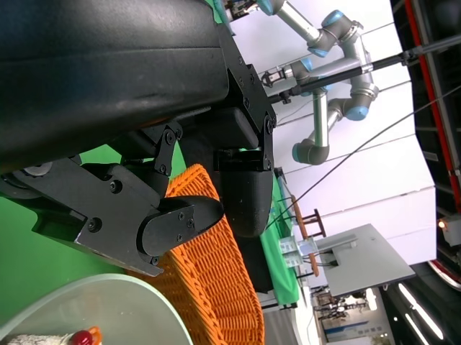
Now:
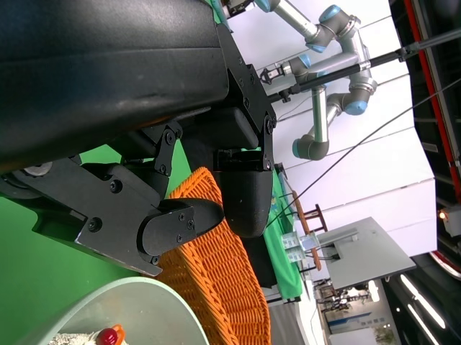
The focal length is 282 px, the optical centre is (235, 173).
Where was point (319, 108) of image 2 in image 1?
[320, 112]
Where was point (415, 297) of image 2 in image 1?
[413, 307]
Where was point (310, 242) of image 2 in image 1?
[308, 247]
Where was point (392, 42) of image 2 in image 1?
[394, 49]
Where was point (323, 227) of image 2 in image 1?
[322, 232]
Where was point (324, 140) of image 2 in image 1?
[324, 145]
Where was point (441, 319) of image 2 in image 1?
[439, 330]
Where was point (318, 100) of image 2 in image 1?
[318, 104]
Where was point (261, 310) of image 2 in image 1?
[255, 315]
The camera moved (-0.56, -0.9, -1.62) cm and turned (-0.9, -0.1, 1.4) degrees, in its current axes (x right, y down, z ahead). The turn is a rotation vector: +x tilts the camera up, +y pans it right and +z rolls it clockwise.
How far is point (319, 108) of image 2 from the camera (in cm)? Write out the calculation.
Same point in image 1: (320, 112)
Lens distortion: small
Without the rotation = (320, 112) rotated by (0.9, 0.1, -1.4) degrees = (319, 105)
Parallax in y = 105 - 108 = -3 px, too small to triangulate
Depth by eye ≈ 141.4 cm
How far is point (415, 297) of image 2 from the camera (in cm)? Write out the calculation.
Same point in image 1: (413, 307)
Lens distortion: small
Without the rotation = (413, 307) rotated by (0.9, 0.1, -1.4) degrees = (416, 297)
Parallax in x = 416 - 415 = 1 px, too small to triangulate
Depth by eye ≈ 536.7 cm
